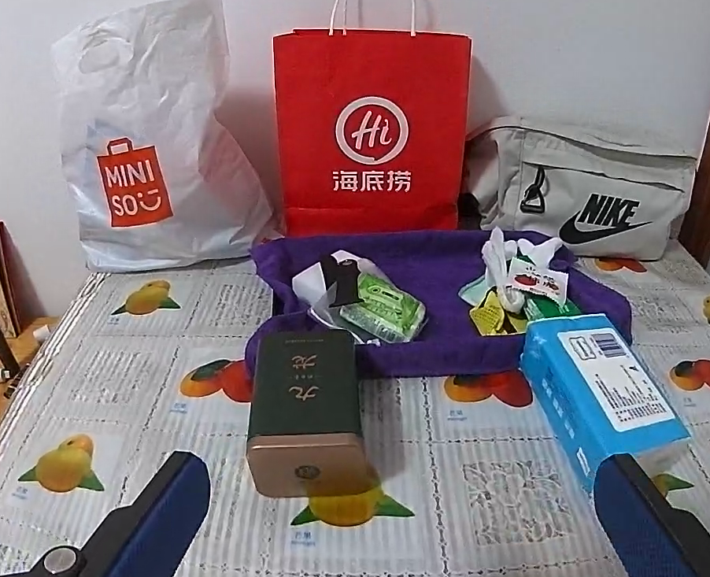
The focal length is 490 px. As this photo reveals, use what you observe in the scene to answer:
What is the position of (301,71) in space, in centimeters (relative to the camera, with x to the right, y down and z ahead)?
(-6.6, -25.2, 52.1)

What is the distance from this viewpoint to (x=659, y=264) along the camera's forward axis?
62.5 cm

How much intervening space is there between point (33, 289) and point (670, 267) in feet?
3.660

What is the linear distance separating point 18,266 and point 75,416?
55.7cm

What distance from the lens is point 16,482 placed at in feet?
1.057

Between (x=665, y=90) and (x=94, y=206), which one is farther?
(x=665, y=90)

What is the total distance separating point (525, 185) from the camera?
601 mm

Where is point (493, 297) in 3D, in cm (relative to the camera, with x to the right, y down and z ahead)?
(14.4, 0.8, 48.8)

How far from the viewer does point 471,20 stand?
0.593 meters

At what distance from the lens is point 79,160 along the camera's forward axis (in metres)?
0.504

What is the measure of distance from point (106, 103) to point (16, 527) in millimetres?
418

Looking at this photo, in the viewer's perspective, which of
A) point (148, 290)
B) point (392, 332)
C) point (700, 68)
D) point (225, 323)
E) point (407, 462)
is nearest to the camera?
point (407, 462)

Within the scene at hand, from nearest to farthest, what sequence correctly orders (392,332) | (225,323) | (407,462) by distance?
1. (407,462)
2. (392,332)
3. (225,323)

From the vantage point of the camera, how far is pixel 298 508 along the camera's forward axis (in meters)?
0.327

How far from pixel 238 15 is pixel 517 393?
1.939 ft

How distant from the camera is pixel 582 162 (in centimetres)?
57.2

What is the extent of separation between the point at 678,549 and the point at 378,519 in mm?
286

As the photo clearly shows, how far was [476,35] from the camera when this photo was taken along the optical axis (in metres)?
0.605

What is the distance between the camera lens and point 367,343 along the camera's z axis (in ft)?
1.390

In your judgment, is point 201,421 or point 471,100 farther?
point 471,100

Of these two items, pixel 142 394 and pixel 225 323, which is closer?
pixel 142 394

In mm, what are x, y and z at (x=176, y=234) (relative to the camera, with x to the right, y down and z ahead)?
(-212, -66, 545)

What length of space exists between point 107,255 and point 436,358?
44.0cm
